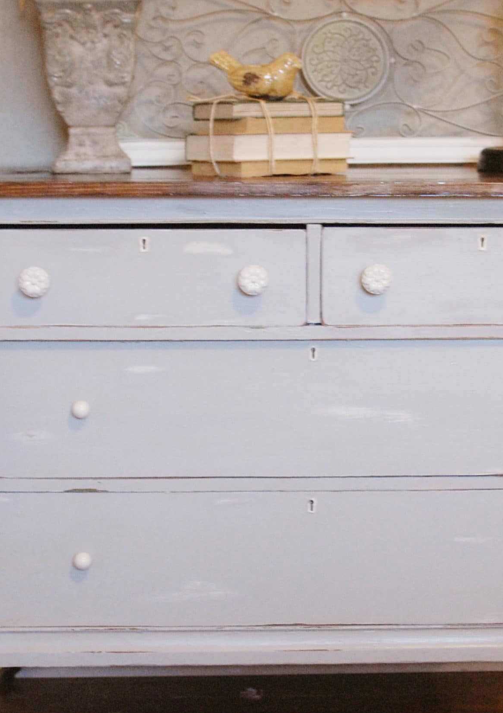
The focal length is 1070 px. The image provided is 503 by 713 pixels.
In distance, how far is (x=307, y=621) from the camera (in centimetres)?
171

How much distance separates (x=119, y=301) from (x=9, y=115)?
2.00ft

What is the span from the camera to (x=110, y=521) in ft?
5.54

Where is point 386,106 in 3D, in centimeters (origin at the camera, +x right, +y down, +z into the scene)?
(26, -48, 201)

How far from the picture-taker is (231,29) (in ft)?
6.53

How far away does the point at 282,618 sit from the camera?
1.70 meters

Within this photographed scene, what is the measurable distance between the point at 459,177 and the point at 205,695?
109 centimetres

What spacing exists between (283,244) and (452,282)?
0.26 meters

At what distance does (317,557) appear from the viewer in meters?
1.69

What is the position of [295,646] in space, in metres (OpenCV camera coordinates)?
(0.07, 0.46, 1.71)

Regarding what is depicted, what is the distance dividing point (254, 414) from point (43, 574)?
0.41 m

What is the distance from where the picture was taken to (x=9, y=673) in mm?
2148

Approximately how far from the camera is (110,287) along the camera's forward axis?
163 cm

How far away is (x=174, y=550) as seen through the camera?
169 cm

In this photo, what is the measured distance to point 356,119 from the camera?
6.61 ft

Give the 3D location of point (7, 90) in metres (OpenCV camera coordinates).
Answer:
(-0.46, -0.50, 2.03)

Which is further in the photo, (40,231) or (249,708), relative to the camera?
(249,708)

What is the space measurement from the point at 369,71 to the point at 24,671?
1356 millimetres

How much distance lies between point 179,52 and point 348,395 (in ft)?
2.54

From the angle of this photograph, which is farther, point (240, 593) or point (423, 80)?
point (423, 80)
